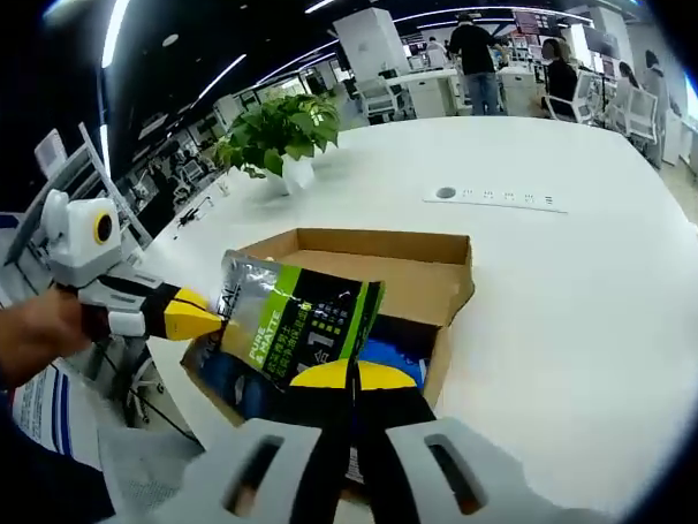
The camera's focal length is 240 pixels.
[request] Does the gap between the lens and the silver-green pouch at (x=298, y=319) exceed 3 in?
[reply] Yep
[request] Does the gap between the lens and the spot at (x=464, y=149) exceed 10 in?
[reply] Yep
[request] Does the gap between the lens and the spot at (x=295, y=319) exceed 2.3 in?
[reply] Yep
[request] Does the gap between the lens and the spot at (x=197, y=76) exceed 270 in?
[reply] Nope
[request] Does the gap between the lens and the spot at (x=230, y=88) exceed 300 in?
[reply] Nope
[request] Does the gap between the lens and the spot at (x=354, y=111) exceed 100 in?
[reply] Yep
